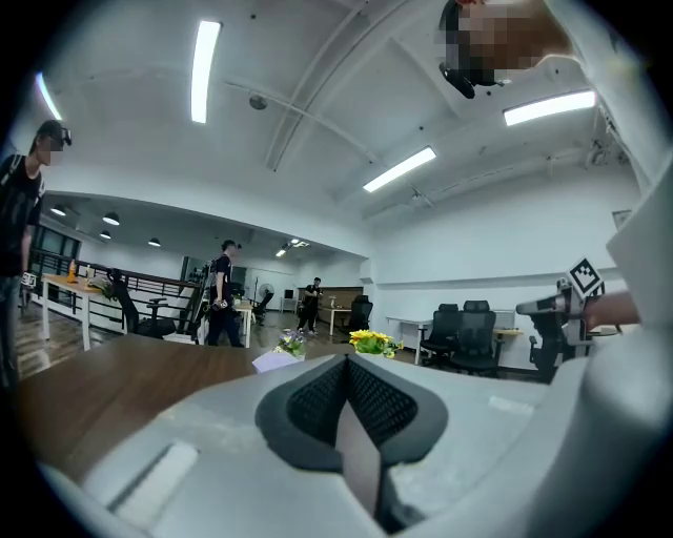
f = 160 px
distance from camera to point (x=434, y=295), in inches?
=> ~107.0 in.
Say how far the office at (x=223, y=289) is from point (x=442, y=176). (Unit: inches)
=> ~152.6 in.
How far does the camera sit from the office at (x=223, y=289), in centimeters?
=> ~178.6 cm.
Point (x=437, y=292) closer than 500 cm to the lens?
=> Yes.
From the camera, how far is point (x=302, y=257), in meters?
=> ~5.719 m.
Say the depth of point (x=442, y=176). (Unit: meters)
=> ~2.262 m.
